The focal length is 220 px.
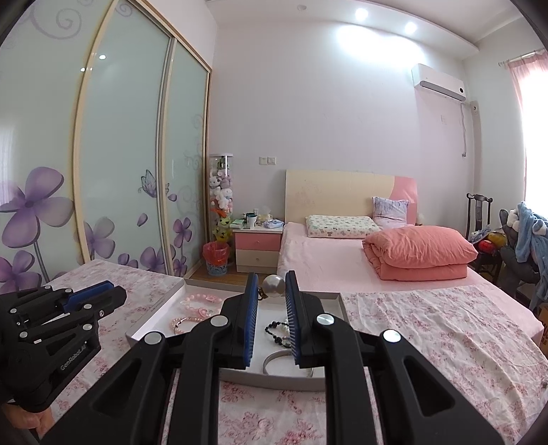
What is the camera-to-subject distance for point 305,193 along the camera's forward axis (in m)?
2.20

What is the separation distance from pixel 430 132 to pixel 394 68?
90.7cm

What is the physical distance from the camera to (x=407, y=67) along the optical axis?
1.81 metres

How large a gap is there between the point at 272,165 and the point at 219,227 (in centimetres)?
85.0

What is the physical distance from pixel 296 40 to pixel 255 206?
6.869ft

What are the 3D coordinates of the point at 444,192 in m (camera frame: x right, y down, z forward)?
(2.134, -0.377, 2.094)

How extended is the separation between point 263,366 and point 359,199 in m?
2.15

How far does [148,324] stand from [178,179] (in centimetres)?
166.6

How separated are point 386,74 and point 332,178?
1.53 m

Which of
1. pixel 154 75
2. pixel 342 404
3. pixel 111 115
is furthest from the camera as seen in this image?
pixel 154 75

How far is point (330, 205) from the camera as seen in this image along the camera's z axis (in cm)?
218.9

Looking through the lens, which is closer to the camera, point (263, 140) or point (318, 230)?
point (318, 230)

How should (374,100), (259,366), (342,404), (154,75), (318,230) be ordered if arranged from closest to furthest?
(342,404), (259,366), (154,75), (318,230), (374,100)

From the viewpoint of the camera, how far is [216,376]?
0.06 m

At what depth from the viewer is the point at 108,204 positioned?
980 mm

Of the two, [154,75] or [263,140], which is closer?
[154,75]

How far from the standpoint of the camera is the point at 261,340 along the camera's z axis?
307mm

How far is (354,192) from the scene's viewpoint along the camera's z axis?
214.4cm

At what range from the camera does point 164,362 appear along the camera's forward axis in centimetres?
6.0

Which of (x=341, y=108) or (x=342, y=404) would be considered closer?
(x=342, y=404)

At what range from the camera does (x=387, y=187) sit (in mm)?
2100

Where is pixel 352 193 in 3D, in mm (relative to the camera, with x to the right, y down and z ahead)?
(815, -297, 2148)

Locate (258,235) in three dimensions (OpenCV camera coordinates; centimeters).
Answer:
(-14.3, 12.2, 203.2)
